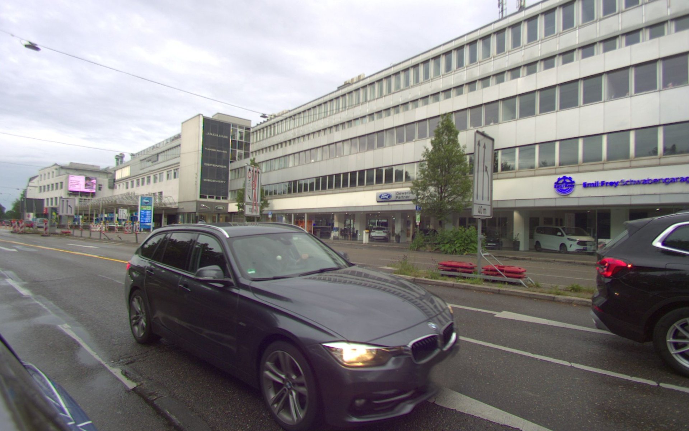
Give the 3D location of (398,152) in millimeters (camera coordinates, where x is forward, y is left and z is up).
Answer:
(32767, -5434, 5466)

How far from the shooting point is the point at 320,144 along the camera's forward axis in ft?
137

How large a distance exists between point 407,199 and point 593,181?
13.7 meters

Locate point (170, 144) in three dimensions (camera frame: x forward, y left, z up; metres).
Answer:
(69.73, 32.84, 13.14)

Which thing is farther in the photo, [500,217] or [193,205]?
[193,205]

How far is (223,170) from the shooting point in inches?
2412

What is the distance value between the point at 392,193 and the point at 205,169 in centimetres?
3830

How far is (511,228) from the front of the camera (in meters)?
33.4

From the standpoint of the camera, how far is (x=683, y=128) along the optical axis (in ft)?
63.8

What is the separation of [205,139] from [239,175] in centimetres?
810

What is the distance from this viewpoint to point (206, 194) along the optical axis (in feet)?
195

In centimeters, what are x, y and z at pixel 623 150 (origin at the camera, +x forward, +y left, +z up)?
(2302, -1825, 397)

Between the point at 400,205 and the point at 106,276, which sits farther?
the point at 400,205

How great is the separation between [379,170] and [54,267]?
30099 millimetres

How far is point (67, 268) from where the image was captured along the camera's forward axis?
37.1 ft

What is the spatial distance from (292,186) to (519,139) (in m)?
28.9

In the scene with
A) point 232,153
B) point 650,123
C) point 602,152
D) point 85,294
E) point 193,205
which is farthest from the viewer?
point 232,153

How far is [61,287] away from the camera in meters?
8.01

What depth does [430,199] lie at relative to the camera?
2589cm

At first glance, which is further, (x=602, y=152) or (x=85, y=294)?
(x=602, y=152)

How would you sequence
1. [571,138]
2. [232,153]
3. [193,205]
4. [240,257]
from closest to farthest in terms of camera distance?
1. [240,257]
2. [571,138]
3. [193,205]
4. [232,153]

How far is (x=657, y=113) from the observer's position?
18.9 metres

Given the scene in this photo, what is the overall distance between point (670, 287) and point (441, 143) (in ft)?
74.9
